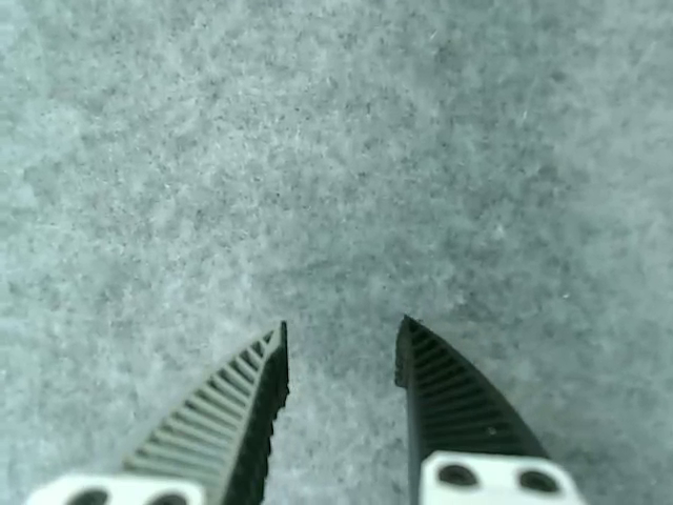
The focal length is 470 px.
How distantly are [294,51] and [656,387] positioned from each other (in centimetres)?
14.8

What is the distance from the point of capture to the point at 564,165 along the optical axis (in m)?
0.143

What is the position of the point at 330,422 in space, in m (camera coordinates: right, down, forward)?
(-0.001, 0.051, 0.143)

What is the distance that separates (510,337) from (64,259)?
135 mm

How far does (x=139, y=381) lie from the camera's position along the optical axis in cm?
14.3

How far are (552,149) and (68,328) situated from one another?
154mm

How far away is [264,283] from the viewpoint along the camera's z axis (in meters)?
0.143

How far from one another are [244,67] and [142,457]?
111 mm

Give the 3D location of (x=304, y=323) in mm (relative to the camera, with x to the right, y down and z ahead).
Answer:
(-9, 21, 143)

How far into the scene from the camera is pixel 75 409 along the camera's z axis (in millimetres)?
143

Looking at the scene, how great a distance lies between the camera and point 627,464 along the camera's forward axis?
0.464ft

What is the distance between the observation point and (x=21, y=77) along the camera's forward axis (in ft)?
0.472

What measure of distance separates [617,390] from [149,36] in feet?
0.577

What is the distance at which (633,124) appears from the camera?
14.3 cm

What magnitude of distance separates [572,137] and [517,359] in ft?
0.225

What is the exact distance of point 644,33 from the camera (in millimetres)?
143

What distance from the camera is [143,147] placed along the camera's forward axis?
14.4 centimetres

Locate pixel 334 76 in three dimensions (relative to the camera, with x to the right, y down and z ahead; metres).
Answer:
(0.000, -0.054, 0.144)
